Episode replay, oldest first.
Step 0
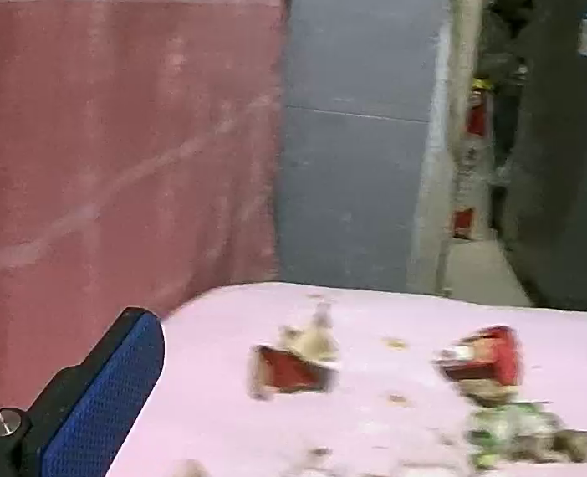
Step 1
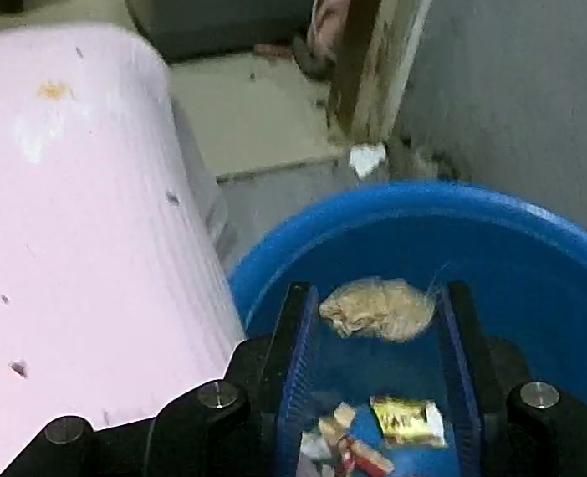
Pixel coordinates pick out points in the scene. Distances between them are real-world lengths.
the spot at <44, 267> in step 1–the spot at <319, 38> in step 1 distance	104.8 centimetres.
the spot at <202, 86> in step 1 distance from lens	106.5 centimetres.
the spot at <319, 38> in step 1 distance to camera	108.0 centimetres.
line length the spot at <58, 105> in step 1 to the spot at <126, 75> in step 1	4.2 centimetres.
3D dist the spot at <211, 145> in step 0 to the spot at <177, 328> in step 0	15.4 centimetres.
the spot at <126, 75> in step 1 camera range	22.4 centimetres.
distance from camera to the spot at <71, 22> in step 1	117.6 centimetres.
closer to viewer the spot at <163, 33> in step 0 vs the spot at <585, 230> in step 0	The spot at <163, 33> in step 0.
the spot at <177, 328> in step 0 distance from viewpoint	32.5 centimetres.
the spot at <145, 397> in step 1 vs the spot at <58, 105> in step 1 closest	The spot at <145, 397> in step 1.
